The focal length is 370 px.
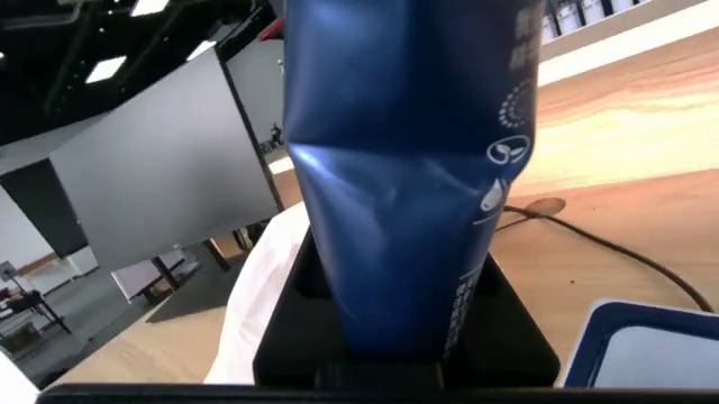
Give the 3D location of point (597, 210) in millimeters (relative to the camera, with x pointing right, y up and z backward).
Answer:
(268, -9, -414)

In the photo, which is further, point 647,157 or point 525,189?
point 525,189

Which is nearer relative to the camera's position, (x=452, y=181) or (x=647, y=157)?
(x=452, y=181)

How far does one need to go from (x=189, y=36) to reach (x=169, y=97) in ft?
15.59

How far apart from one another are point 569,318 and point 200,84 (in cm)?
57.0

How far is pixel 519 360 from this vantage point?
0.219 ft

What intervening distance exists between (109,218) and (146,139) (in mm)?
207

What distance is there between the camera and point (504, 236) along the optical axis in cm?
45.6

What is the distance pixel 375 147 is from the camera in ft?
0.17

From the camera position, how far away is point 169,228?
0.70 metres

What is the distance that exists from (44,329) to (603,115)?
4.75 metres

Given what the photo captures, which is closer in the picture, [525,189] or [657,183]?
[657,183]

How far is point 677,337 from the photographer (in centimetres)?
17.8

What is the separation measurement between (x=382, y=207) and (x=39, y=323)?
187.63 inches

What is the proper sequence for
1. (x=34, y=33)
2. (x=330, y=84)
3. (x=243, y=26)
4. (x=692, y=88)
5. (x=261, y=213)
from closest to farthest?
(x=330, y=84)
(x=692, y=88)
(x=261, y=213)
(x=34, y=33)
(x=243, y=26)

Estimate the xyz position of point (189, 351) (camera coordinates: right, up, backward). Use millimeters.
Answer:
(-250, -222, -548)

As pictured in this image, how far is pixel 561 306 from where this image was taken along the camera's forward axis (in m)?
0.32

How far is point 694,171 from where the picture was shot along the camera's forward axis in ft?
1.25

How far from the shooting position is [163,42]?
4.52 metres

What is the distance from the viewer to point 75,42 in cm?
362.7

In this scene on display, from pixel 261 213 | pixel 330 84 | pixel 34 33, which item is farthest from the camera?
pixel 34 33

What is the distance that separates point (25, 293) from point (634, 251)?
484.0cm

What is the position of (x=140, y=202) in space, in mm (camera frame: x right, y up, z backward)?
(-408, 0, -695)
